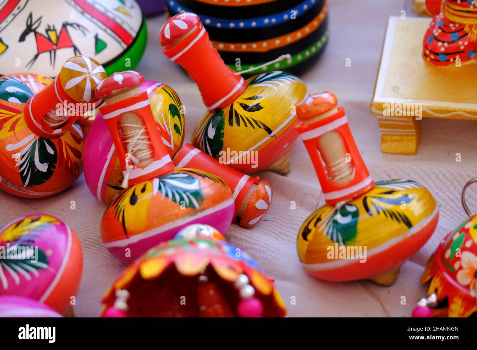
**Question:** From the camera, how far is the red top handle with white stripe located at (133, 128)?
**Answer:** 38.6 cm

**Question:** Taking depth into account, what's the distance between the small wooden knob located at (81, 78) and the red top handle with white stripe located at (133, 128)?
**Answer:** 3.8 cm

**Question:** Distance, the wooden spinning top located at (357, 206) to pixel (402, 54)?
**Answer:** 14.8 cm

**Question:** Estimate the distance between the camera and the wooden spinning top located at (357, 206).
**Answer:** 36.3 cm

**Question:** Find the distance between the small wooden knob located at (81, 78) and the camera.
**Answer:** 39.8 cm

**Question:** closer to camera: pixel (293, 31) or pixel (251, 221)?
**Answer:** pixel (251, 221)

